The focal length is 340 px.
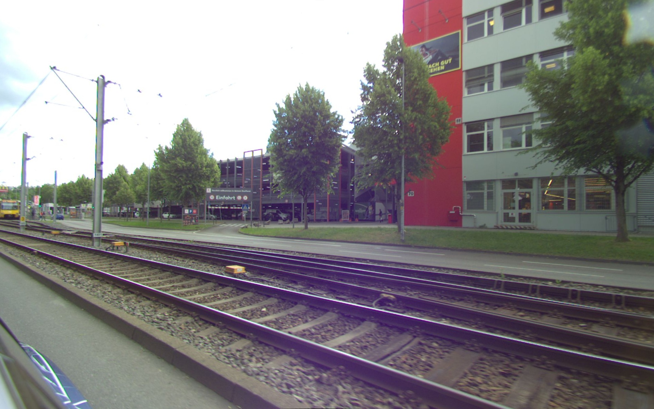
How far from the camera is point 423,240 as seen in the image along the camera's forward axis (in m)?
20.6

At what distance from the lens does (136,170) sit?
65230 millimetres

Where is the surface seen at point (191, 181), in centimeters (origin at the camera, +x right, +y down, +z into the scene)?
(-1574, -254, 4091)

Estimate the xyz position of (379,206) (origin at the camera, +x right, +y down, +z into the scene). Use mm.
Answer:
(8556, 482, 50516)

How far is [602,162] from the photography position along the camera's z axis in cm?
1414

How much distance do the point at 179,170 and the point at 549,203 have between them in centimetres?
3646

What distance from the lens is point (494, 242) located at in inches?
719

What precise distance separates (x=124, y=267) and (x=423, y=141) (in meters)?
17.3

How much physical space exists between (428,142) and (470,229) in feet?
19.3

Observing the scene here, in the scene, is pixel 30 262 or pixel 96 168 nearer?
pixel 30 262

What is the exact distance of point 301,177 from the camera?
2665 centimetres

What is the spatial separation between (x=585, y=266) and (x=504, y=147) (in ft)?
50.6

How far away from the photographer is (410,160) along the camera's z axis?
21.9m

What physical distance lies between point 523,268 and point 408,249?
7.89 meters

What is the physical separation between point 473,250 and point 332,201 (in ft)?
103

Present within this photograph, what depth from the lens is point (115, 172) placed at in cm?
7195

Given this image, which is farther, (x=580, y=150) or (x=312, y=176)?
(x=312, y=176)

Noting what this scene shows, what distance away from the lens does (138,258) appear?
11156 millimetres

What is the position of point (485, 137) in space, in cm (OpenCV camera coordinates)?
(1249, -493, 2602)

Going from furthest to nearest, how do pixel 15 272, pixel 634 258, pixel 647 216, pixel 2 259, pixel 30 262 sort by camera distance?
pixel 647 216, pixel 634 258, pixel 2 259, pixel 30 262, pixel 15 272

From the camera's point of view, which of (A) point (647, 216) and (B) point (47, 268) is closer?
(B) point (47, 268)

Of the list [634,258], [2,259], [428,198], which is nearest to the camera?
[2,259]

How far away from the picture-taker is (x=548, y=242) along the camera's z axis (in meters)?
17.2
